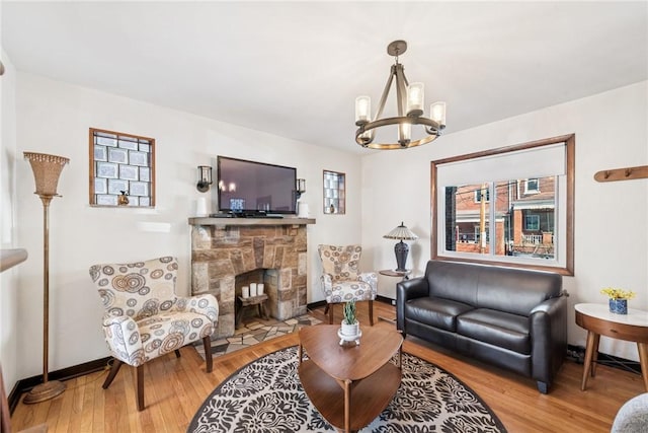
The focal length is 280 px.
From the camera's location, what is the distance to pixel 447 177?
3.84m

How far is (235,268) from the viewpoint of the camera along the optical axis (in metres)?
3.27

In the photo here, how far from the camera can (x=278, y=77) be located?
7.68ft

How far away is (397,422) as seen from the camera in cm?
186

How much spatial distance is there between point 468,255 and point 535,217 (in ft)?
2.81

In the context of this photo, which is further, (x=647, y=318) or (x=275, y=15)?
(x=647, y=318)

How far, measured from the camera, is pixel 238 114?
312 centimetres

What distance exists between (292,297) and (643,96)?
4118mm

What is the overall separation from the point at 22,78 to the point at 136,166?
38.7 inches

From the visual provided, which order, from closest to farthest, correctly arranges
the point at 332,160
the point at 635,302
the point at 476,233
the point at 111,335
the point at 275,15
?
1. the point at 275,15
2. the point at 111,335
3. the point at 635,302
4. the point at 476,233
5. the point at 332,160

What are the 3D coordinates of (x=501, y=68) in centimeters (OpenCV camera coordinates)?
(142, -119, 222)

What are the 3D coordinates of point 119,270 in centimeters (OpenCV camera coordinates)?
(-175, 46, 238)

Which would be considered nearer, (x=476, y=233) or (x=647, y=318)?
(x=647, y=318)

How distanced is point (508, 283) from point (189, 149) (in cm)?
369

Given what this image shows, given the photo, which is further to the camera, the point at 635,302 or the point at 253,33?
the point at 635,302

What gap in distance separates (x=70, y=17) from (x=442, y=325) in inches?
145

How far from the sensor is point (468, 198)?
144 inches

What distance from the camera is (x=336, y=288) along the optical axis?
137 inches

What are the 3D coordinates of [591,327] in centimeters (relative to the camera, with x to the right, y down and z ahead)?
(209, 86, 216)

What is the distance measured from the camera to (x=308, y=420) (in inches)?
74.4

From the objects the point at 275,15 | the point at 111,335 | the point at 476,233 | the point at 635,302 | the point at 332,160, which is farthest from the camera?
the point at 332,160

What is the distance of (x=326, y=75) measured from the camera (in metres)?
2.31

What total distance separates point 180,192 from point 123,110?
921mm
